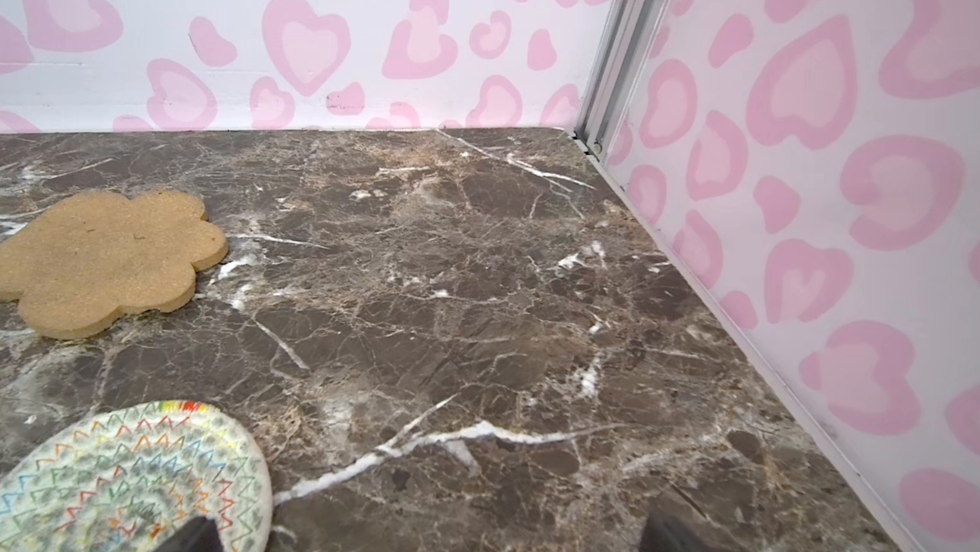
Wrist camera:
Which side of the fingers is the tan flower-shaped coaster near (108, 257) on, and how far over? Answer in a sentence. The lateral offset of the tan flower-shaped coaster near (108, 257) from the gripper fingertips is 0.18 meters left.
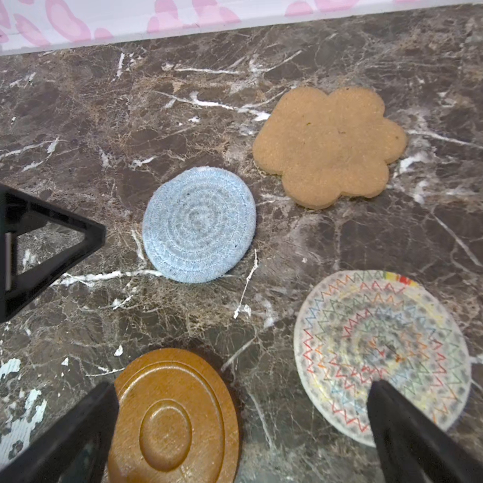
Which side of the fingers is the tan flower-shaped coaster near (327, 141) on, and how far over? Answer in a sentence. The lateral offset of the tan flower-shaped coaster near (327, 141) from the gripper fingertips is 0.08 meters right.
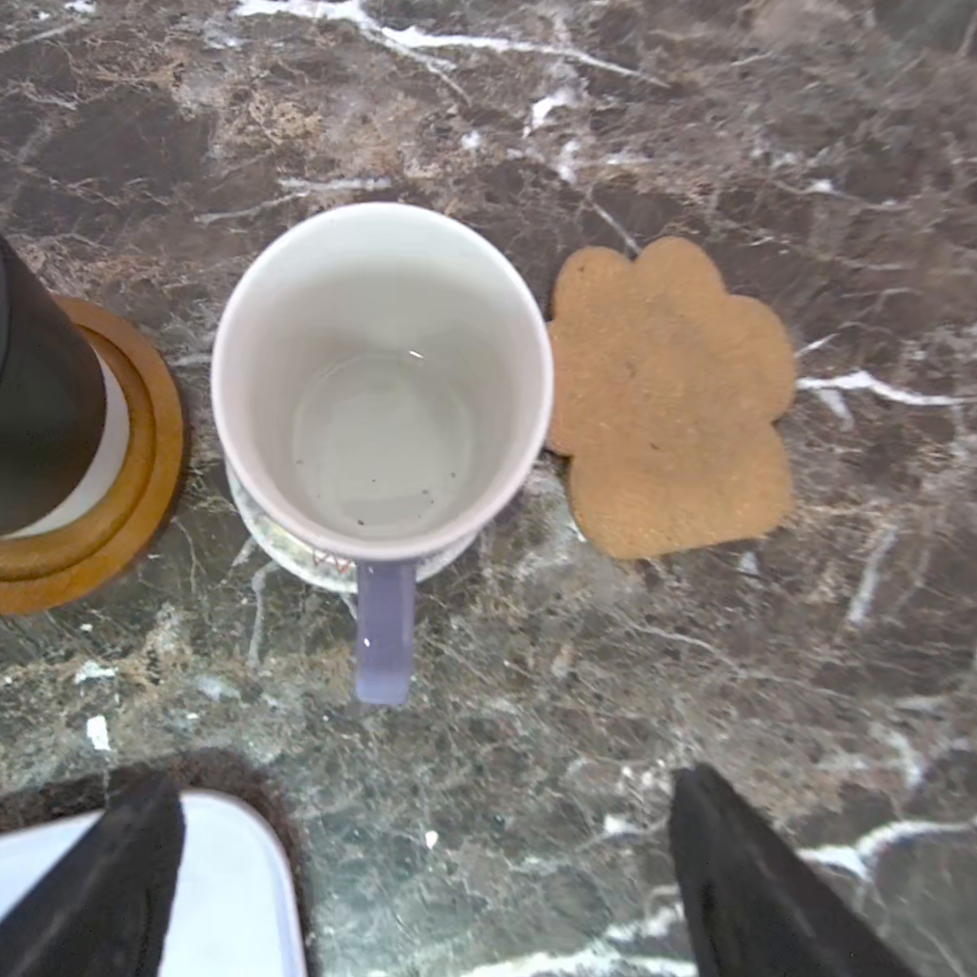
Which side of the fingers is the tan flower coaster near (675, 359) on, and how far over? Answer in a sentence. The lateral offset of the tan flower coaster near (675, 359) from the gripper fingertips is 0.11 meters right.
